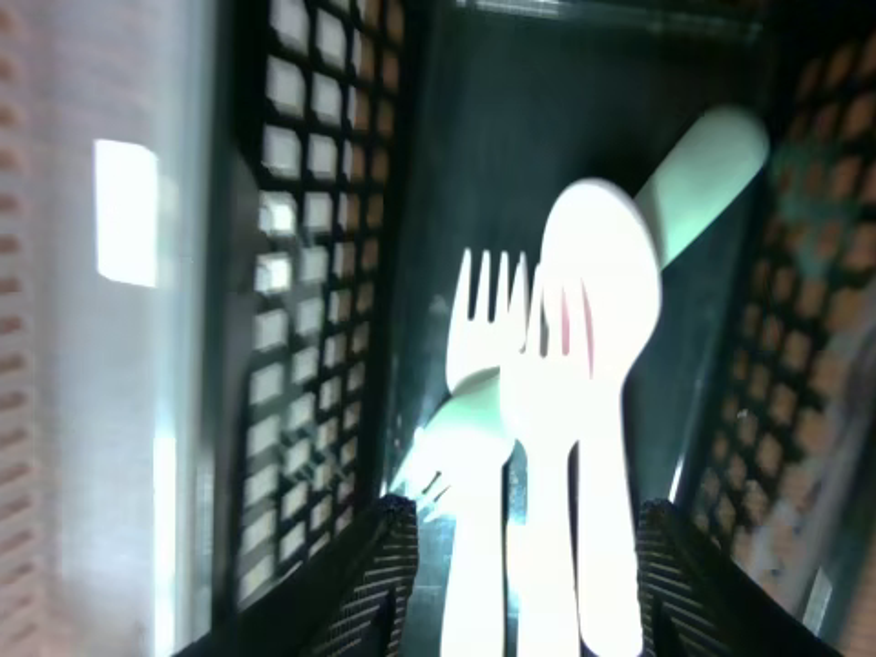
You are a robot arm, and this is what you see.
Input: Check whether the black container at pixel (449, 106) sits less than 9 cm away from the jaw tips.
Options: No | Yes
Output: No
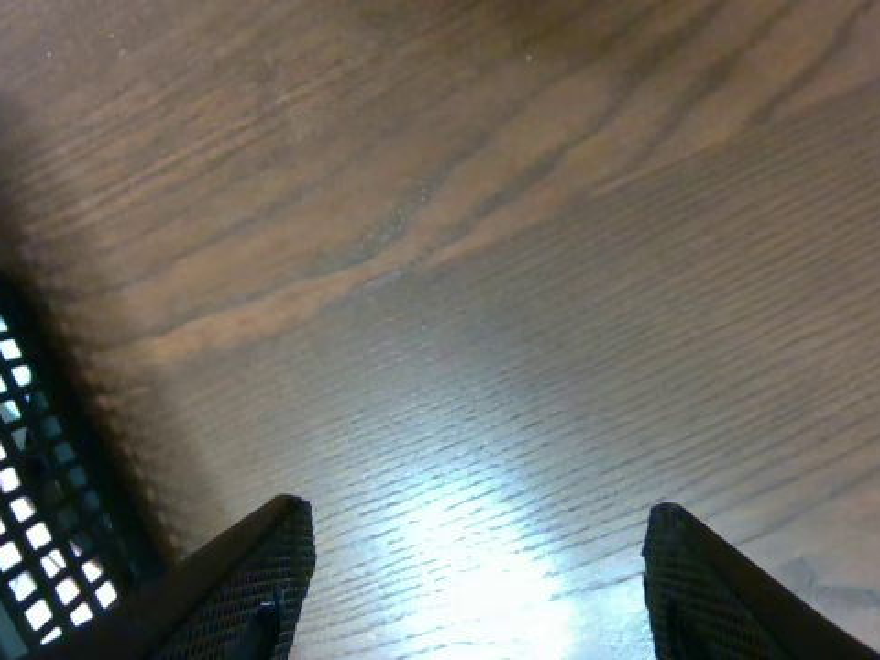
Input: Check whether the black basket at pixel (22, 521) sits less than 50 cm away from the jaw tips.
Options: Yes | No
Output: Yes
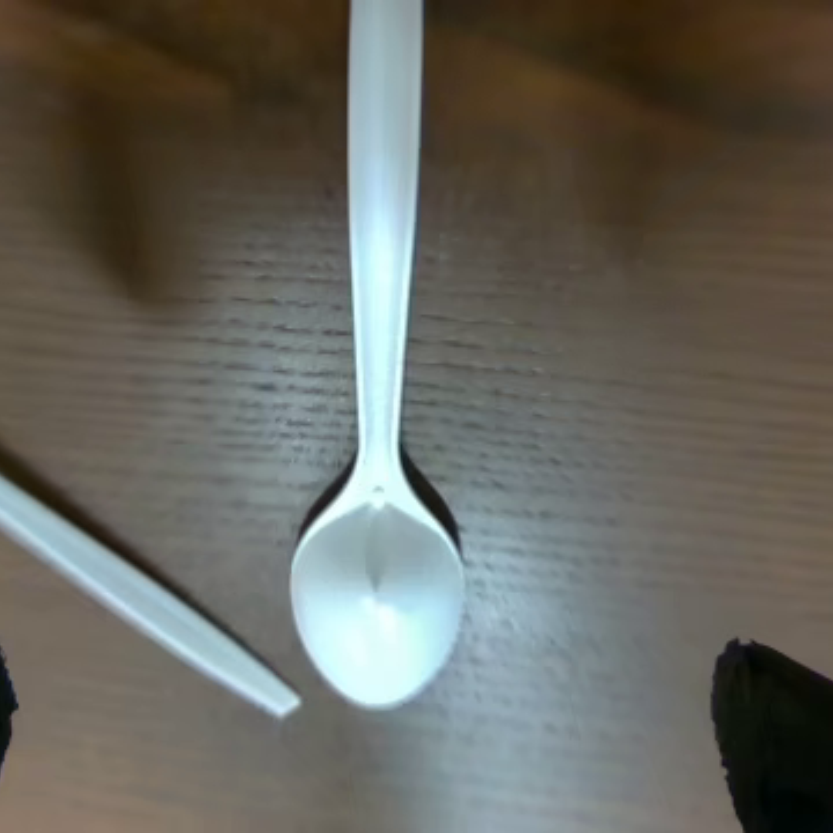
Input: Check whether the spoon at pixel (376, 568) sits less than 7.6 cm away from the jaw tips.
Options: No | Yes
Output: Yes
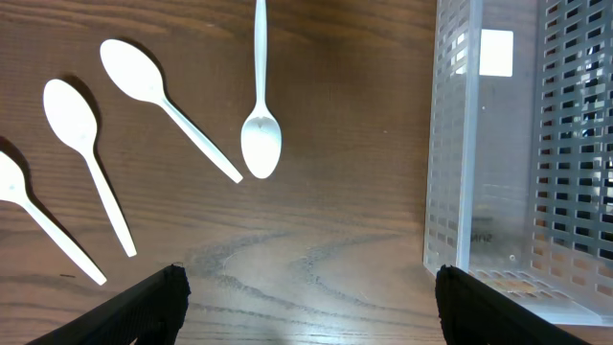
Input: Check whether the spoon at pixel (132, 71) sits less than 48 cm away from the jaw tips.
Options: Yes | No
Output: Yes
